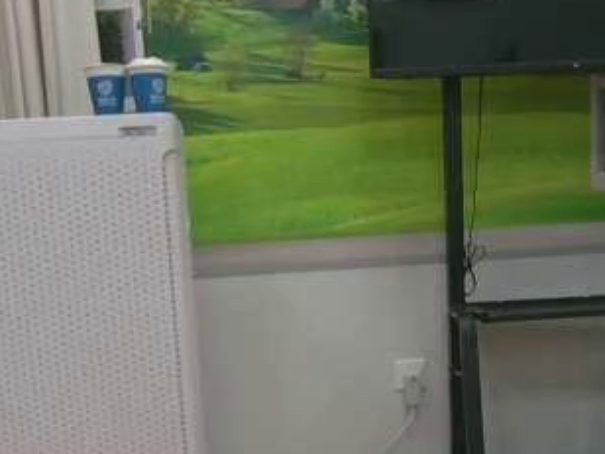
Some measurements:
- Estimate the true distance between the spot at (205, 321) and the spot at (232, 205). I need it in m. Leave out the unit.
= 0.31
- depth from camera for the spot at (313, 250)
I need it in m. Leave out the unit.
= 2.09
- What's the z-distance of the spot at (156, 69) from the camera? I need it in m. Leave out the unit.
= 1.65
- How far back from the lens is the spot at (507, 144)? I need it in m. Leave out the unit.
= 2.12
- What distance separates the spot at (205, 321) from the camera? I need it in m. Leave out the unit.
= 2.05
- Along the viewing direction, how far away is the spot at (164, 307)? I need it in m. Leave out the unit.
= 1.57
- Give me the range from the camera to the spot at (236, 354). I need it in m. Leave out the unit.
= 2.08
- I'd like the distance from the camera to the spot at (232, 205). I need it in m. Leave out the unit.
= 2.07
